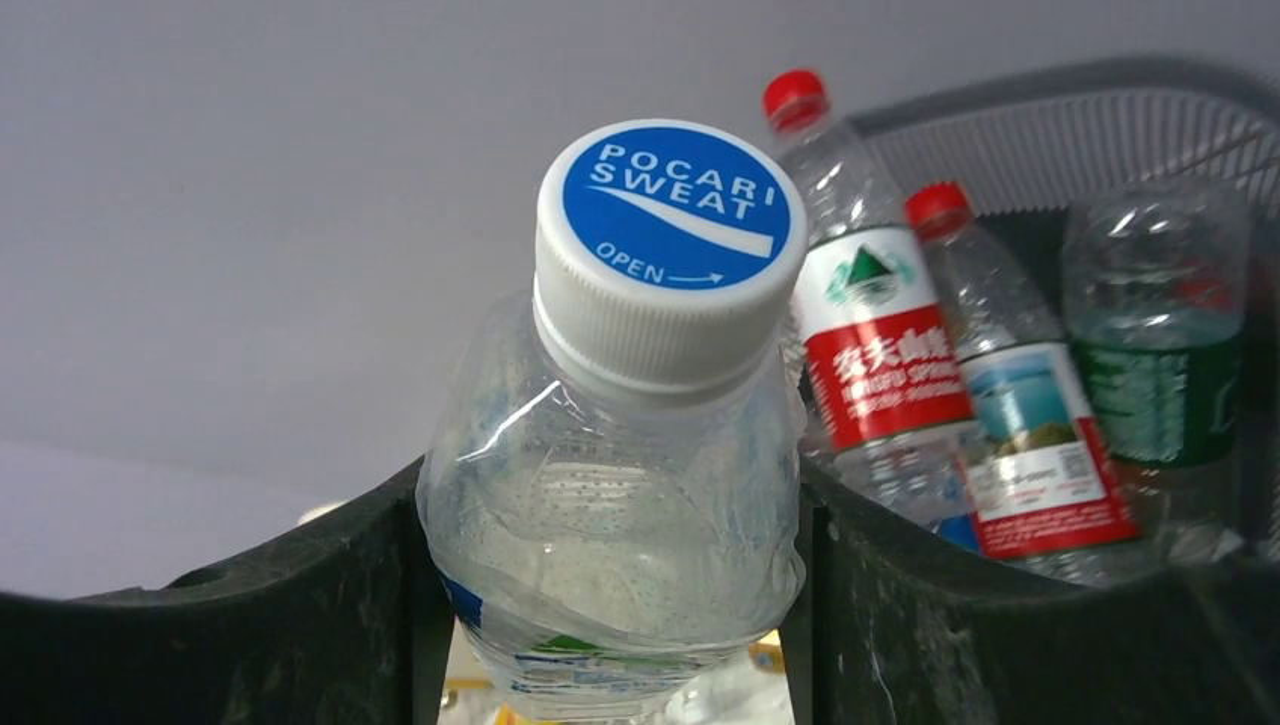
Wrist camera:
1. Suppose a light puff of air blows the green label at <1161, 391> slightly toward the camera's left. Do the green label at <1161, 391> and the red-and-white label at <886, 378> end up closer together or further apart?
Closer together.
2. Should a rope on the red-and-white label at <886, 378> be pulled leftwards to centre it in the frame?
Yes.
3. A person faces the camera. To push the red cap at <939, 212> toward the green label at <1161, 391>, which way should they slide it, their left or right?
Left.
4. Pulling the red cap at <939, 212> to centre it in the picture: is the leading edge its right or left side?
Left.
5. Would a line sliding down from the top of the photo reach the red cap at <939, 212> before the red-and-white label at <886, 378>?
Yes.
